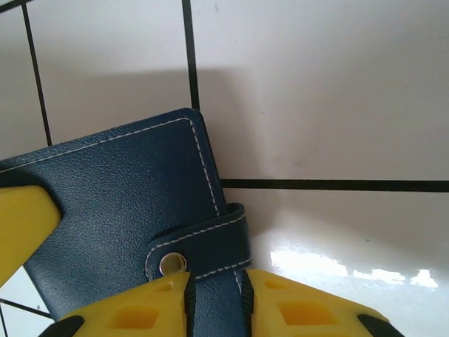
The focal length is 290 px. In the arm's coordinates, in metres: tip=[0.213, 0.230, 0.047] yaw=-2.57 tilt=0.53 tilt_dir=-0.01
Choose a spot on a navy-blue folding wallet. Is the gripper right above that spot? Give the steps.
Navy-blue folding wallet: at (135, 189)
Where the gripper would land: (230, 272)
Error right in the image ≈ -0.032 m
Error up in the image ≈ 0.029 m
Image right, in the arm's axes = (cos(yaw), sin(yaw)) = (cos(-2.57), sin(-2.57)) = (-0.841, -0.541)
Image up, in the arm's axes = (-sin(yaw), cos(yaw)) = (0.541, -0.841)
Move = error right × image right + error up × image up = -0.032 × (-0.841, -0.541) + 0.029 × (0.541, -0.841) = (0.043, -0.007) m
Goal = tip + move = (0.213, 0.230) + (0.043, -0.007) = (0.256, 0.223) m
Distance to move = √(0.043² + (-0.007)²) = 0.044 m
Lined up (within 0.02 m)? 0.044 ≥ 0.02, so no
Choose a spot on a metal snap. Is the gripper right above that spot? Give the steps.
Metal snap: at (173, 261)
Where the gripper would land: (230, 272)
Error right in the image ≈ -0.018 m
Error up in the image ≈ 0.004 m
Image right, in the arm's axes = (cos(yaw), sin(yaw)) = (cos(-2.57), sin(-2.57)) = (-0.841, -0.541)
Image up, in the arm's axes = (-sin(yaw), cos(yaw)) = (0.541, -0.841)
Move = error right × image right + error up × image up = -0.018 × (-0.841, -0.541) + 0.004 × (0.541, -0.841) = (0.017, 0.006) m
Goal = tip + move = (0.213, 0.230) + (0.017, 0.006) = (0.230, 0.236) m
Distance to move = √(0.017² + 0.006²) = 0.018 m
Lined up (within 0.02 m)? 0.018 < 0.02, so yes
